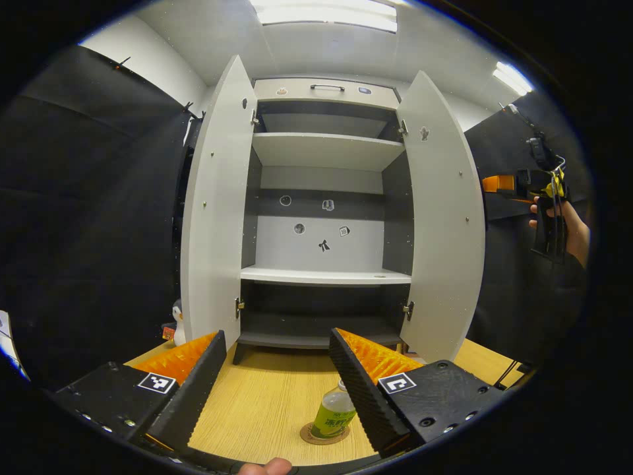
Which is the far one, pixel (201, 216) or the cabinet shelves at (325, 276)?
Out of pixel (201, 216) and the cabinet shelves at (325, 276), the one further from the camera is the cabinet shelves at (325, 276).

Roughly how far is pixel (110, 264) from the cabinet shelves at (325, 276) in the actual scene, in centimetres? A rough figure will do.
A straight line from pixel (110, 264) to the cabinet shelves at (325, 276) would be 80 cm long.

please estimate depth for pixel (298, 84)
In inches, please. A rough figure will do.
The camera is separated from pixel (298, 84) by 21 in.

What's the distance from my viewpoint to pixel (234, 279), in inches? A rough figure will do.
Looking through the camera, pixel (234, 279) is about 16 in away.

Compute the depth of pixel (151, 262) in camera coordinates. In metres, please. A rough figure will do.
Pixel (151, 262) sits 0.73 m from the camera.

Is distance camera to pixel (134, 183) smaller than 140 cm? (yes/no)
yes

